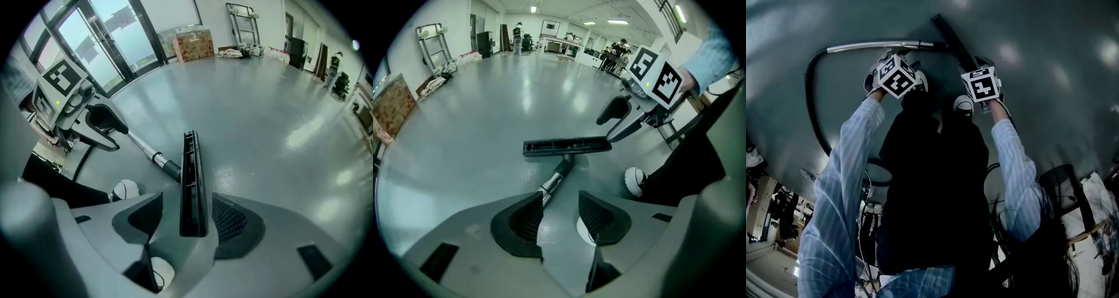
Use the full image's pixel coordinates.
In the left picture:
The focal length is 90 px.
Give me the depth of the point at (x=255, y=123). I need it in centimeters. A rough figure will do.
27
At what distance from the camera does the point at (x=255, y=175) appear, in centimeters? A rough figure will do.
20
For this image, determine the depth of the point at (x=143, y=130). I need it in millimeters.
415
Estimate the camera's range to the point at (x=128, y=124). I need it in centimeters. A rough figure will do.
50
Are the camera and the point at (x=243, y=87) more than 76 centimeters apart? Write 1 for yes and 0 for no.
0
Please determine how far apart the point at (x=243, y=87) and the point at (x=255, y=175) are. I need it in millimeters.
502
